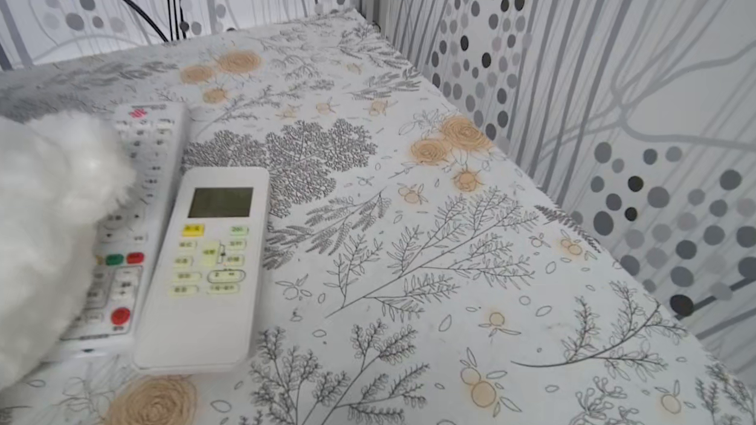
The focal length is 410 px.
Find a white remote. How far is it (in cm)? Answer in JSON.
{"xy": [196, 328], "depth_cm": 19.6}
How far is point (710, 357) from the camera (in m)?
0.221
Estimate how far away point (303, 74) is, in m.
0.375
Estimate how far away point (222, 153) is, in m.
0.302
